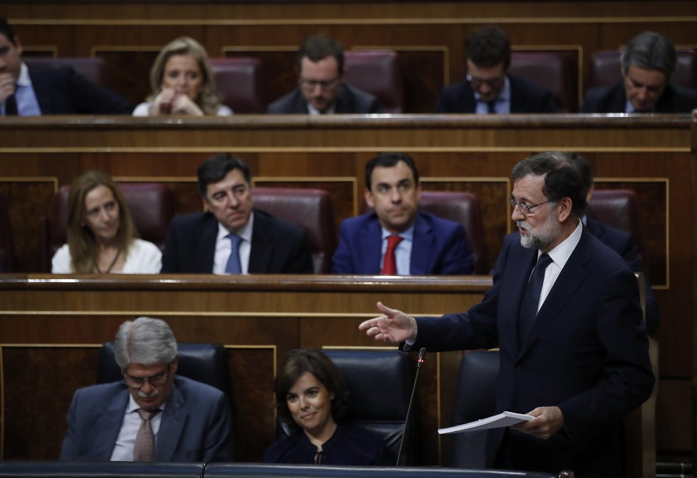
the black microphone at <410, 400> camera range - 423.9cm
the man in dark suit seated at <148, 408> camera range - 490.7cm
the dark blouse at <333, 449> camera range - 481.2cm
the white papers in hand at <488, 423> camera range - 394.5cm
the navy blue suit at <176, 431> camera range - 486.5cm
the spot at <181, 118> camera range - 631.2cm
